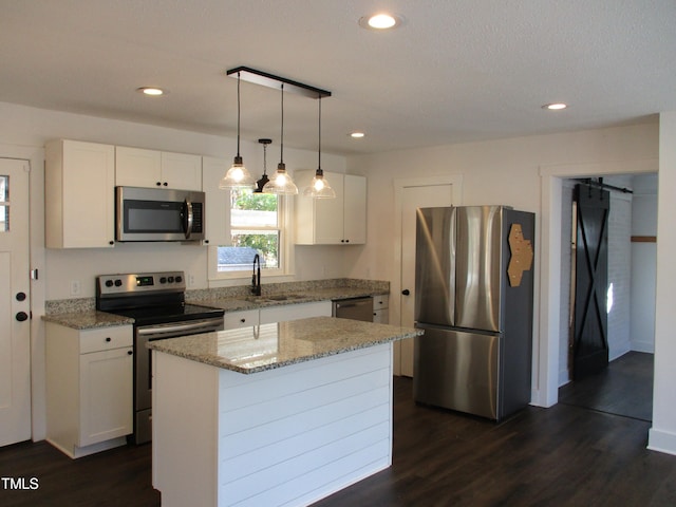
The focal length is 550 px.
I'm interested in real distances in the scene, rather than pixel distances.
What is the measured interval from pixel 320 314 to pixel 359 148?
1.74 meters

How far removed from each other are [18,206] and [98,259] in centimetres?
66

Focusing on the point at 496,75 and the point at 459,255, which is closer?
the point at 496,75

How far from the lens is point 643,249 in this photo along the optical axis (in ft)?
23.3

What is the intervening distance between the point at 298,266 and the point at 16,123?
2.88 m

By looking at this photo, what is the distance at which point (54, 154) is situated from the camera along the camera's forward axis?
12.6 feet

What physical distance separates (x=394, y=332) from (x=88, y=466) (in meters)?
2.14

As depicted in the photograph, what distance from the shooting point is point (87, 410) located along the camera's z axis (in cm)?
363

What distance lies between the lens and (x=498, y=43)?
2.53 m

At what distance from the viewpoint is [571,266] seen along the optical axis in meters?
5.58

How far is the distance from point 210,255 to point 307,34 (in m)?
2.89

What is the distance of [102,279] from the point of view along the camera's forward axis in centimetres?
419

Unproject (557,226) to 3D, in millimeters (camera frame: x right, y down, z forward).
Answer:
(1920, -236, 4820)

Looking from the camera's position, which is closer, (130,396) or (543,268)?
(130,396)

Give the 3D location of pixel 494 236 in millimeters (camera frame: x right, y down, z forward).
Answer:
(1248, -139, 4379)

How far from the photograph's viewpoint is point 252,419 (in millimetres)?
2688

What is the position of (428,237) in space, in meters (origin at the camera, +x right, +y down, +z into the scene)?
(0.78, -0.14, 4.76)

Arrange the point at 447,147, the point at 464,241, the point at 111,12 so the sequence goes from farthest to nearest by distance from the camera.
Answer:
the point at 447,147 > the point at 464,241 > the point at 111,12

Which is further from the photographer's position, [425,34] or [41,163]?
[41,163]

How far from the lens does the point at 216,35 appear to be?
2463 mm

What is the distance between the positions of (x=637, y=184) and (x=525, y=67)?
505cm

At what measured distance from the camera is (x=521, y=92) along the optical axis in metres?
3.38

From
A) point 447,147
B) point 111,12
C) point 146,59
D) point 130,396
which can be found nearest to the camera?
point 111,12
